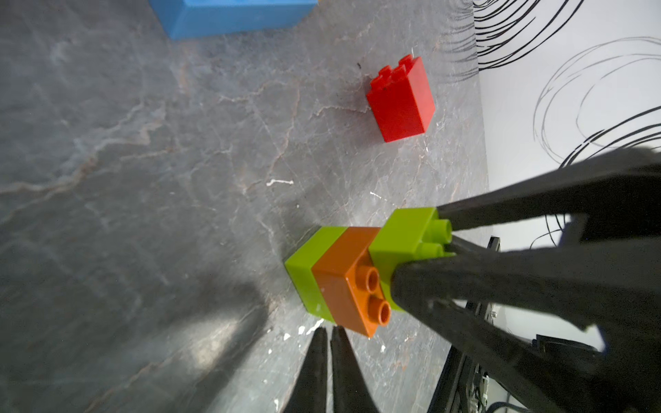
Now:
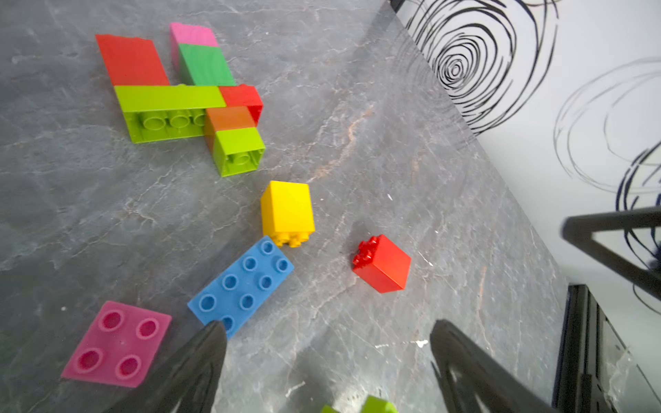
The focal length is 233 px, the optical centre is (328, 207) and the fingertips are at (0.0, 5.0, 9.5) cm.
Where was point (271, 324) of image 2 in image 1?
[261, 78]
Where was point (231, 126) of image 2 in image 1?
out of view
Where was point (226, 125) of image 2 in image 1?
out of view
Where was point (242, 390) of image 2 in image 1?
[202, 138]
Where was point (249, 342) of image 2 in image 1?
[227, 79]
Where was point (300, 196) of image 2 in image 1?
out of view
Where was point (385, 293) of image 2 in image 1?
[391, 143]
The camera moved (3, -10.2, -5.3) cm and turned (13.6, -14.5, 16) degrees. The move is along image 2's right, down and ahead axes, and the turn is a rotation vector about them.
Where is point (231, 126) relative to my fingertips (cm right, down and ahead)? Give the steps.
Same point in image 1: out of view, so can't triangulate
Depth ≈ 17.7 cm
Right of the camera ≈ -7.4 cm
Down from the camera ≈ -5.7 cm
From the fingertips = (right, down, depth) - fingertips = (-7.4, -5.7, 17.7) - (0.0, 5.0, 9.5) = (-7.4, -10.7, 8.2) cm
Would the fingertips close on that exact spot? no
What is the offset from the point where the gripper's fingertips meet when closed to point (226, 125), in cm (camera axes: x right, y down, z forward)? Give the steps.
Same point in image 1: out of view, so can't triangulate
Depth ≈ 17.6 cm
Right of the camera ≈ -7.7 cm
Down from the camera ≈ -5.8 cm
From the fingertips = (right, down, depth) - fingertips = (-7.7, -5.8, 17.6) - (0.0, 5.0, 9.5) = (-7.7, -10.8, 8.1) cm
Would the fingertips close on that exact spot? no
